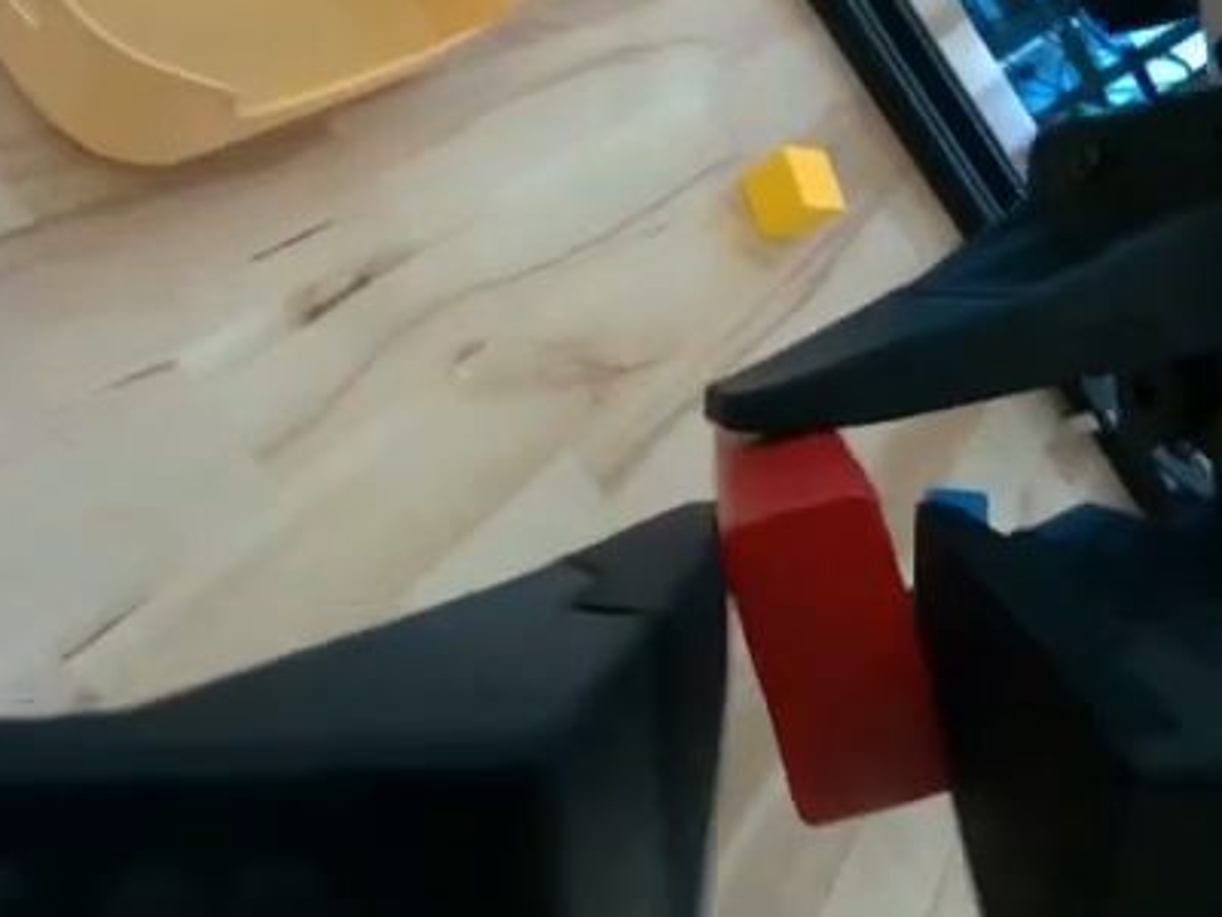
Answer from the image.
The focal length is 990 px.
width across the yellow bar block at pixel (795, 200) ... 4 cm
length of the red block at pixel (811, 551) ... 4 cm
lens-to-red block at pixel (811, 551) distance ... 9 cm
camera depth of the yellow bar block at pixel (795, 200) ... 43 cm
